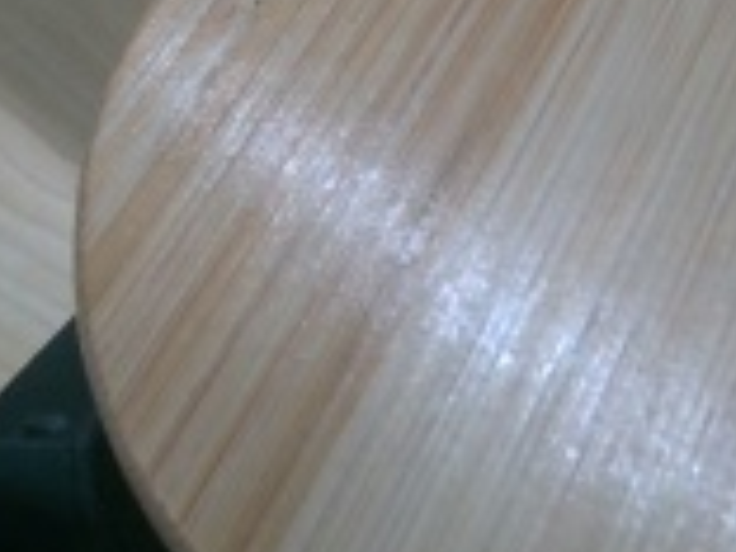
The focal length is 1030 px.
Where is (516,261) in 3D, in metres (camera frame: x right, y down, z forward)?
(0.010, -0.001, 0.070)

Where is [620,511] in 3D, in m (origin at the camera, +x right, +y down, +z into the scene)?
(0.016, 0.015, 0.062)

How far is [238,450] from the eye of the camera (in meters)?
0.067

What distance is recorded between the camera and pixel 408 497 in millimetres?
64

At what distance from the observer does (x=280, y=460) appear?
6.6 cm

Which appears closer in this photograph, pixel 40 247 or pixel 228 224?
pixel 228 224

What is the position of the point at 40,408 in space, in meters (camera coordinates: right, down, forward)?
(-0.025, 0.010, 0.082)

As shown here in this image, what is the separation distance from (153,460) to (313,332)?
13 millimetres

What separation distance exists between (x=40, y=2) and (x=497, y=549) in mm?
243

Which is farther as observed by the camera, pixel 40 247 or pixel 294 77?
pixel 40 247

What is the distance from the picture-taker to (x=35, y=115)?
255 mm

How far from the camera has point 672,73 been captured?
0.076 m

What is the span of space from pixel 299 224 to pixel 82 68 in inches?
8.00

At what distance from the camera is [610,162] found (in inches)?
2.87

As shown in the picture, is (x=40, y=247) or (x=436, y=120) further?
(x=40, y=247)

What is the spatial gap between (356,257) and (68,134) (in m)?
0.195

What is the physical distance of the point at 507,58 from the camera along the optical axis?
78 mm

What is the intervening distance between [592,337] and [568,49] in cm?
2.4

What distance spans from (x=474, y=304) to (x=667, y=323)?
1.3 centimetres

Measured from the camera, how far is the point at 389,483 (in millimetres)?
65

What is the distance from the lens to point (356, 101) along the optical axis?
7.8cm
